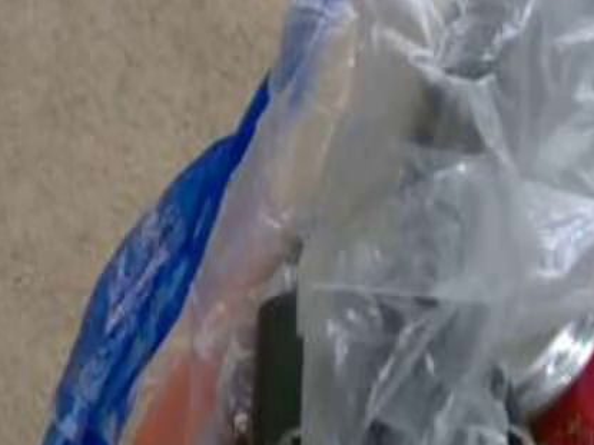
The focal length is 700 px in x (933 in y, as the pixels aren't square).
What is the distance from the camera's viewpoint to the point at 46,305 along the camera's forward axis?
41.2 centimetres

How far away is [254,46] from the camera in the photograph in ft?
2.078

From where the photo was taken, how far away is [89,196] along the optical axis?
46.6 centimetres

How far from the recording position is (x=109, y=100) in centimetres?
51.7

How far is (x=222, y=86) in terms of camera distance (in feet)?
1.921

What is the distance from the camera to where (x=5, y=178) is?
17.35 inches

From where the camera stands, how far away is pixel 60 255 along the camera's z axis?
1.423 ft

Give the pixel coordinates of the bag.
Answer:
[410, 345]
